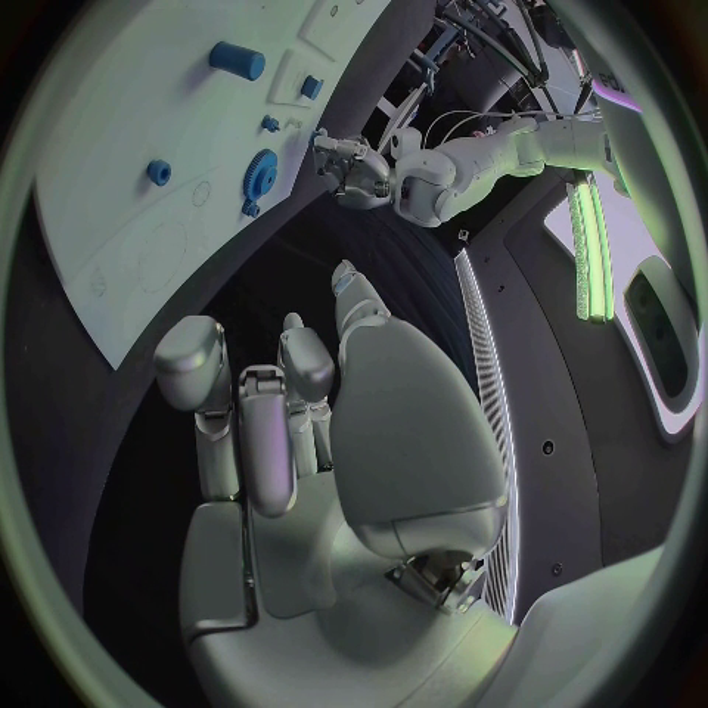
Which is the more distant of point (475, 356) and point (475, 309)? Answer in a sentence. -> Point (475, 309), it's more distant.
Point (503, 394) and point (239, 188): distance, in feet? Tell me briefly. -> Looks like 6.0 ft.
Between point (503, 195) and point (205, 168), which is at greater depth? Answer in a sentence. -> That's point (503, 195).
